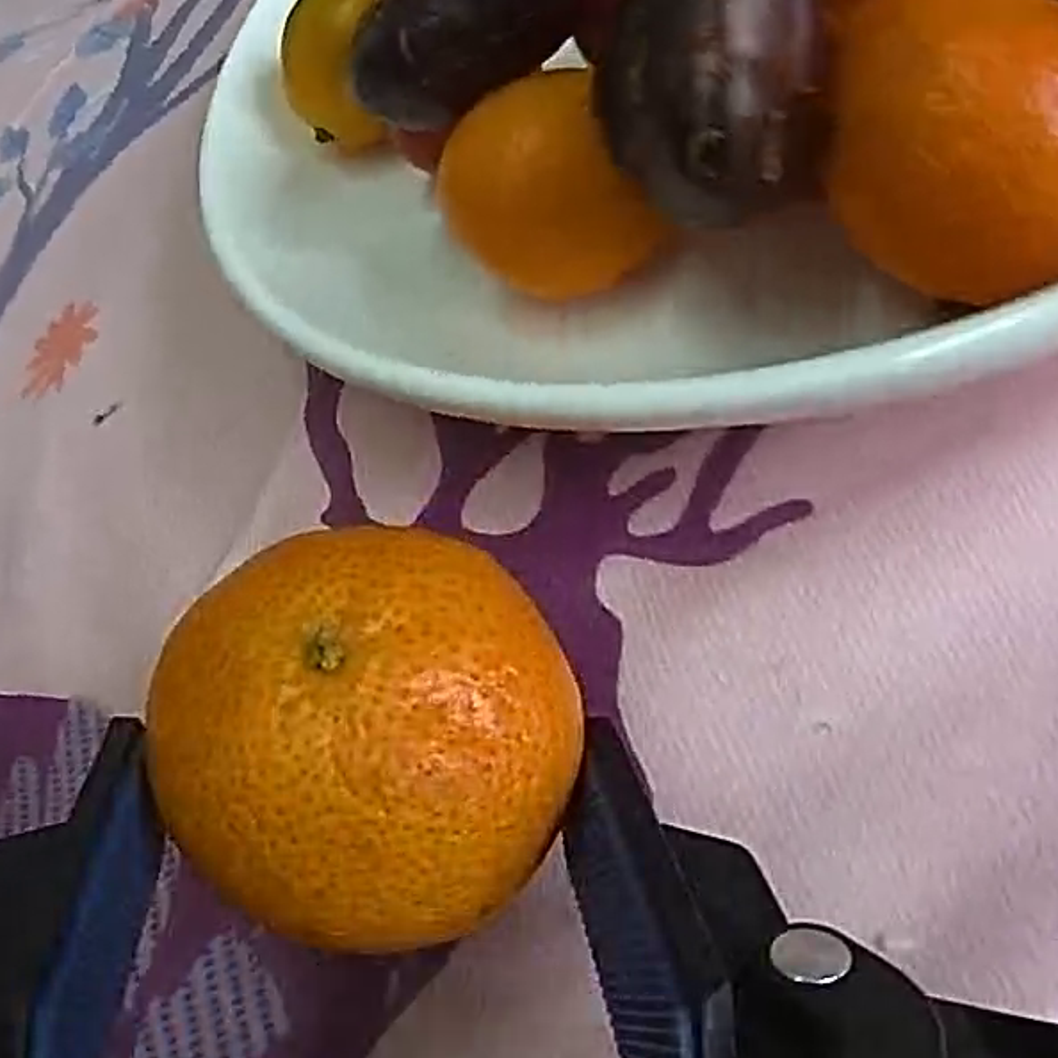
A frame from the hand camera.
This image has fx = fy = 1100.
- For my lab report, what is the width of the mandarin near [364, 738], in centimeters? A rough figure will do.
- I'd put it at 5 cm.
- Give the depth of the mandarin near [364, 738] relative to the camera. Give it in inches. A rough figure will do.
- Around 4 in.
